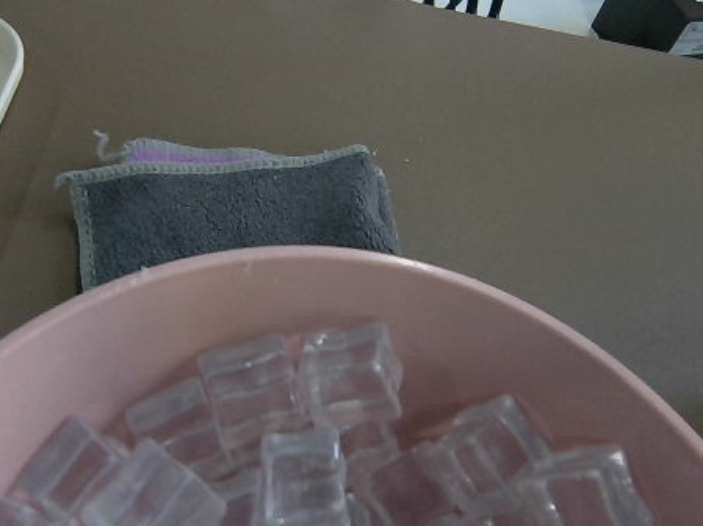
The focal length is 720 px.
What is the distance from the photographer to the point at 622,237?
33.7 cm

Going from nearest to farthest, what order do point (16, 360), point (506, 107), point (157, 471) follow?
point (16, 360)
point (157, 471)
point (506, 107)

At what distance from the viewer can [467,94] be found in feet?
1.23

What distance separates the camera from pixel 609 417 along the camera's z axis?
0.605ft

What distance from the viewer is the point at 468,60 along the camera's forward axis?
0.39 metres

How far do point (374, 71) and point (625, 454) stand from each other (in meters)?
0.24

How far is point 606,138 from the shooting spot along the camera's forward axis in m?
0.37

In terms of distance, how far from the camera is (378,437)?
193 millimetres

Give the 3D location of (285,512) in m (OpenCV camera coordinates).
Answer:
(-0.016, 0.060, 0.173)

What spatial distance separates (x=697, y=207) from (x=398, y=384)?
0.764 ft

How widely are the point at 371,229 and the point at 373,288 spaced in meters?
0.10

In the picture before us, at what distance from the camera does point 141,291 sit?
16.5 centimetres

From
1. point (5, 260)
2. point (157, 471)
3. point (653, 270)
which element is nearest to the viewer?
point (157, 471)

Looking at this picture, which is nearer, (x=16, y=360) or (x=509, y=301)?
(x=16, y=360)

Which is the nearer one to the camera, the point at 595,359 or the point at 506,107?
the point at 595,359

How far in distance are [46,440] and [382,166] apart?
0.21 meters

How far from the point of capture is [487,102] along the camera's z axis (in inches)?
14.72

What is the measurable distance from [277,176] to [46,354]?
0.545 feet

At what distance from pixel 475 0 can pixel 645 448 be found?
1.286 feet

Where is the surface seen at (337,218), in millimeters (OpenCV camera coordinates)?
(-6, -18, 295)

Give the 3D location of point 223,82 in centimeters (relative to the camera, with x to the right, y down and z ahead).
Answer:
(-6.2, -8.7, 34.7)

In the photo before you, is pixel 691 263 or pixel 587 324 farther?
pixel 691 263

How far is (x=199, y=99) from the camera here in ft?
1.11
